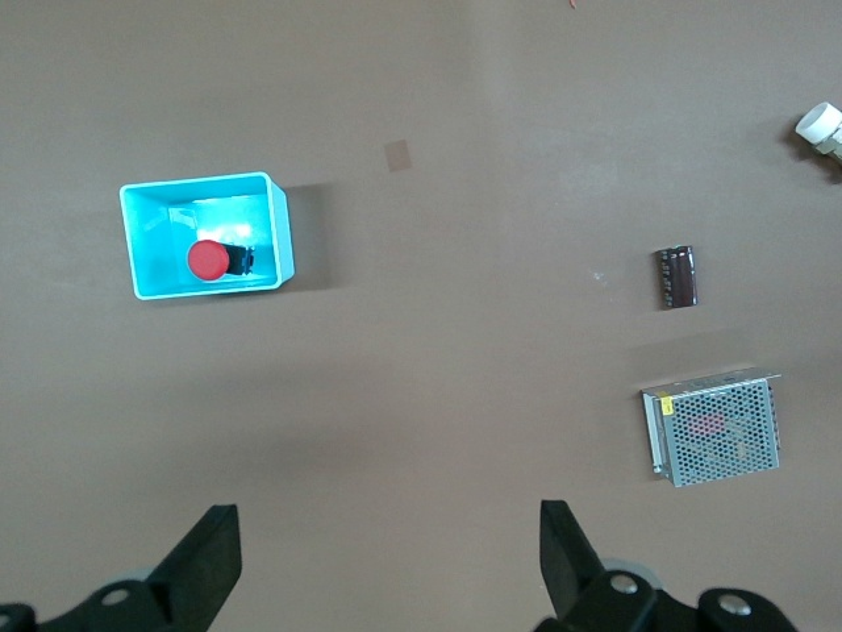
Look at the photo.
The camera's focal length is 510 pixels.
| Wrist camera up/down from the gripper axis toward the cap at column 207, row 260 | up |
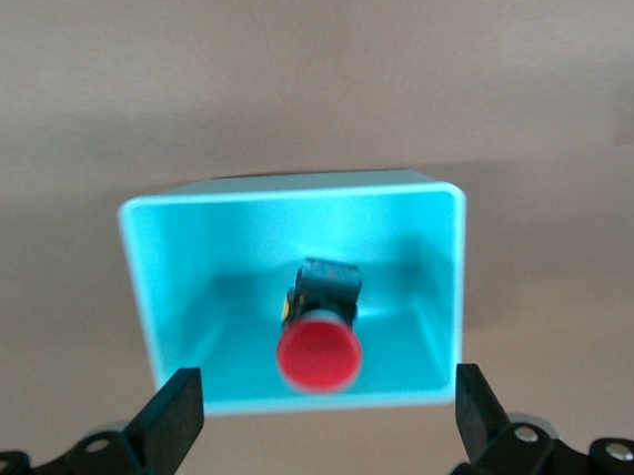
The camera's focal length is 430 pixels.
| Wrist camera up/down from the gripper axis toward the cyan box at column 156, row 275 | up |
